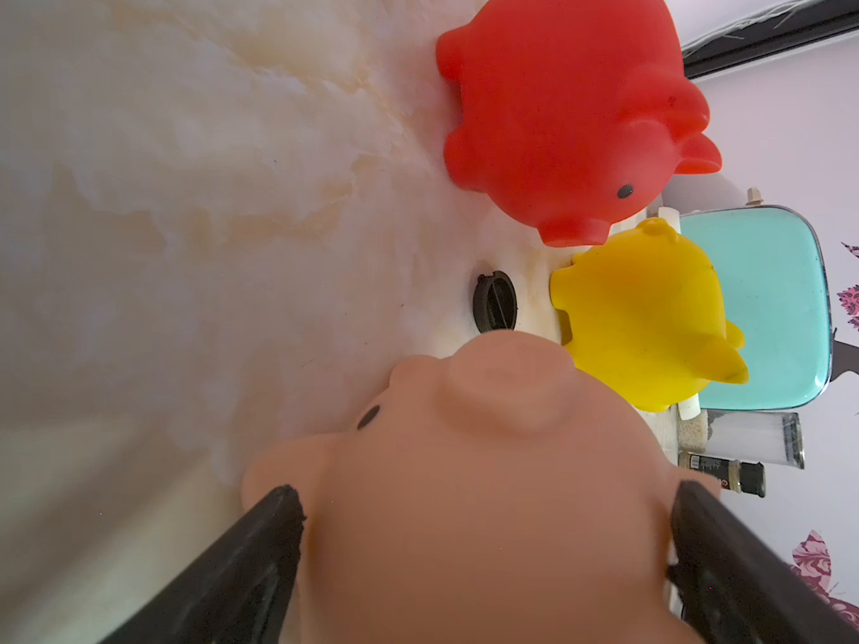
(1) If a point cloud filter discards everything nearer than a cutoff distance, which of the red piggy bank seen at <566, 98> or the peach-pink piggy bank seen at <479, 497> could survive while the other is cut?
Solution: the red piggy bank
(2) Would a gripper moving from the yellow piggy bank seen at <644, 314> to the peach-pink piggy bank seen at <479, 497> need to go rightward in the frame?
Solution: no
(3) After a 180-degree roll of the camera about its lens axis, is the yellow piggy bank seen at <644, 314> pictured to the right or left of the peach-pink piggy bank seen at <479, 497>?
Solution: left
